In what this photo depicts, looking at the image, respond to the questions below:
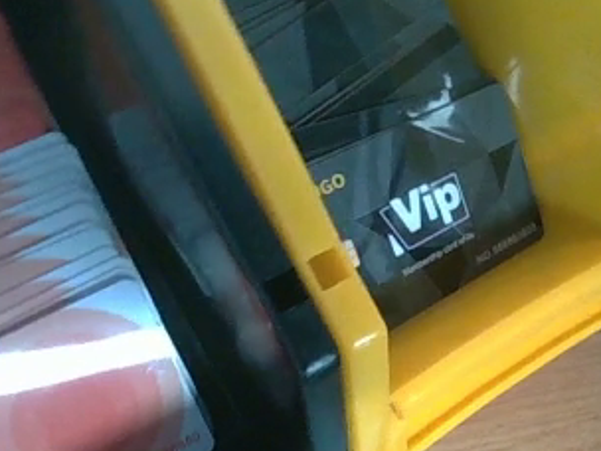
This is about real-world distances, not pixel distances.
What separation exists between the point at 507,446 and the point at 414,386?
75 millimetres

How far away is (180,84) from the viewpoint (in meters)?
0.152

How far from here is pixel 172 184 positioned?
166 mm

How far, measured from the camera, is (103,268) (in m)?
0.200

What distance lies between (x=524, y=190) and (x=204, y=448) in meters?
0.130

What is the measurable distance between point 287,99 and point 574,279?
0.095 m

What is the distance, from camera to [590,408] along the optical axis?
0.835 feet

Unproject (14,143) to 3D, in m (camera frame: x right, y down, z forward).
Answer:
(-0.068, -0.019, 0.200)

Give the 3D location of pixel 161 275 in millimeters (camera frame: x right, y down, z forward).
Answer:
(-37, 14, 215)

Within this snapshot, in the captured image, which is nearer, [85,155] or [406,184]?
[85,155]

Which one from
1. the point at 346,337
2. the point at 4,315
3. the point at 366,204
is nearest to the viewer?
the point at 346,337

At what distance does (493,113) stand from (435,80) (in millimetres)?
22

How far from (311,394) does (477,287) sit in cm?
9.8

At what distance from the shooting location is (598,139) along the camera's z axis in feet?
0.719

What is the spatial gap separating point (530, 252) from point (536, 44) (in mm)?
64

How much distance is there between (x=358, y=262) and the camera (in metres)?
0.224

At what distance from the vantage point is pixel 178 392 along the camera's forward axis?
0.673ft

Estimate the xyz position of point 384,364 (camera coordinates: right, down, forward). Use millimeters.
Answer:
(18, 29, 159)

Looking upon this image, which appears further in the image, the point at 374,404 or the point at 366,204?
the point at 366,204

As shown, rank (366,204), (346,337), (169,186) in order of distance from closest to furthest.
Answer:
(346,337)
(169,186)
(366,204)

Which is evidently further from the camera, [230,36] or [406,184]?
[406,184]

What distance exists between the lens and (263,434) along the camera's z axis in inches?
7.82

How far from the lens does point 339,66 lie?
9.05 inches
